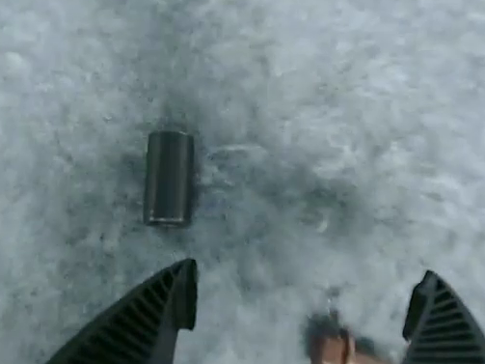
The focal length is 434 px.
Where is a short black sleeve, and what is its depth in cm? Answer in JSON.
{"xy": [169, 177], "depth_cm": 15.6}
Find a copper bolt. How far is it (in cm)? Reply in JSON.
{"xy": [345, 362], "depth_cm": 13.9}
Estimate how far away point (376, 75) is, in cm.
17.7
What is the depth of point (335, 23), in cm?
18.4
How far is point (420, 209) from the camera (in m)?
0.163
